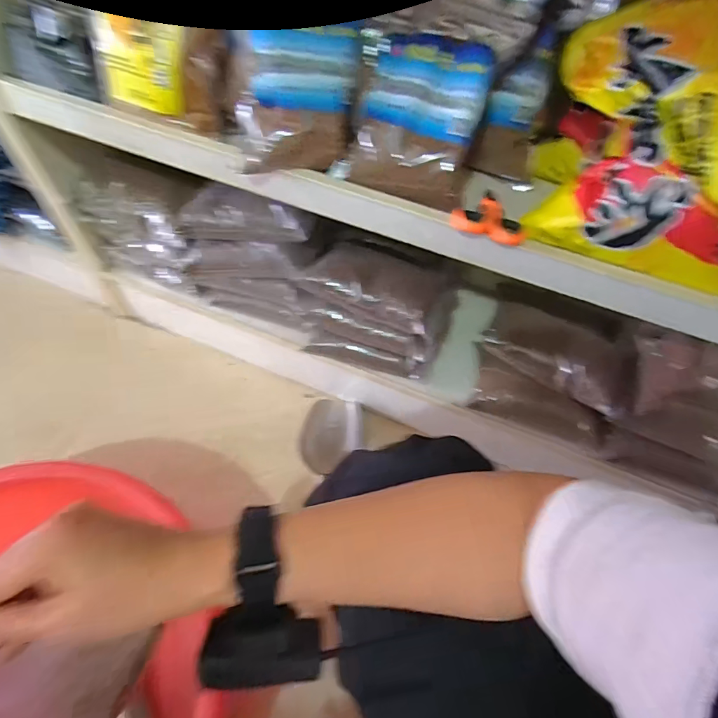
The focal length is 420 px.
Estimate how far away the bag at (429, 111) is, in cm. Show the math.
Opposite edges: (444, 36), (396, 196)
Physical span ≈ 19.3 cm
Apparent span = √((444 − 396)² + (196 − 36)²) = 167 px
Depth = focal length × physical span / apparent span = 420 × 19.3 / 167 = 48.5 cm
